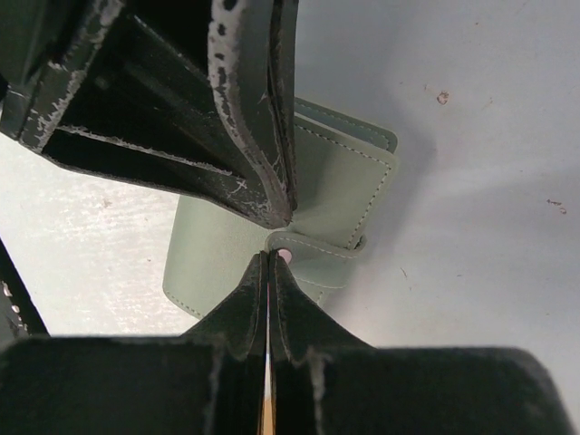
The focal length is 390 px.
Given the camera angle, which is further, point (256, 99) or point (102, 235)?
point (102, 235)

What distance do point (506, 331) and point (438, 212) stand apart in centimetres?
6.3

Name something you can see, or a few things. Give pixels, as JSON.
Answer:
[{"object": "pink snap", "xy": [285, 256]}]

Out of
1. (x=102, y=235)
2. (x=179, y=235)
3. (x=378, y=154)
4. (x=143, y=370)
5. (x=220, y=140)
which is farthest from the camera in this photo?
(x=102, y=235)

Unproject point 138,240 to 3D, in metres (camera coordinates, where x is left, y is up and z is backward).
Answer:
(0.080, -0.012, -0.201)

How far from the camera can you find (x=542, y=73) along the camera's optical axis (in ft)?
0.432

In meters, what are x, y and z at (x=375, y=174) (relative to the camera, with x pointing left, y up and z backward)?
(-0.029, 0.015, -0.134)

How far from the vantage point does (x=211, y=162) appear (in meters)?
0.103

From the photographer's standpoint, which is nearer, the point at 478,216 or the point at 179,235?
the point at 478,216

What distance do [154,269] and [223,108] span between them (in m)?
0.159

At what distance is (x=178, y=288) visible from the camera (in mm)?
183

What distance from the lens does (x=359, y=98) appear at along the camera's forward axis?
0.485 ft

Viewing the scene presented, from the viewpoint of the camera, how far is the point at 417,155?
0.151 meters

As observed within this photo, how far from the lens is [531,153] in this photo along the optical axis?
0.466ft

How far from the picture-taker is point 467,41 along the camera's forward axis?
0.436ft

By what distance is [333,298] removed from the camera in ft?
0.610

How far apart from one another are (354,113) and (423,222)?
0.171 feet

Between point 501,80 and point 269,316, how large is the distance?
11.3cm
